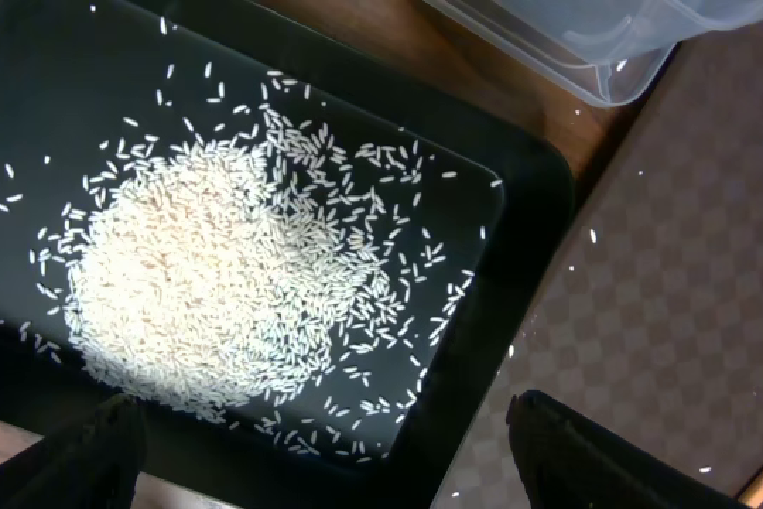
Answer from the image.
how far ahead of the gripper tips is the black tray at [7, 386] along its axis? That'd be 8.1 cm.
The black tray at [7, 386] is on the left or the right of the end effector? From what I can see, left.
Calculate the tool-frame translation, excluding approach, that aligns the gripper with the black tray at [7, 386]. Shift 13.7 cm to the left and 6.6 cm down.
